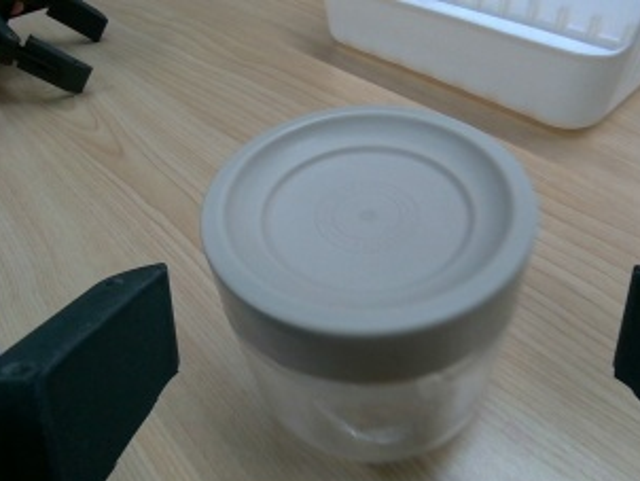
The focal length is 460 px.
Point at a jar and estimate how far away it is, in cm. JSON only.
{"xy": [369, 282], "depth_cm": 10.0}
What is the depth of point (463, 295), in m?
0.089
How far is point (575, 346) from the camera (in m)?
0.176
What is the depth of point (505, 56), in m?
0.251
